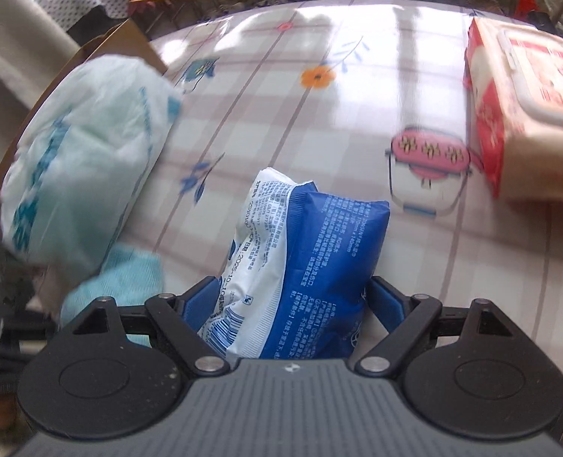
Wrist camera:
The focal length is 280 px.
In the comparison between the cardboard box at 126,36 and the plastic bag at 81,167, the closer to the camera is the plastic bag.
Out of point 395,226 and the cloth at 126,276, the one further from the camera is the cloth at 126,276.
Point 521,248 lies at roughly 14.6 cm from the camera.
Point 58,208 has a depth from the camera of 18.3 cm.
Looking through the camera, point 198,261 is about 23.1 cm away.
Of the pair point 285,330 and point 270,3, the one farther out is point 270,3.
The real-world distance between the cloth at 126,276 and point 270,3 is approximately 140.8 cm.
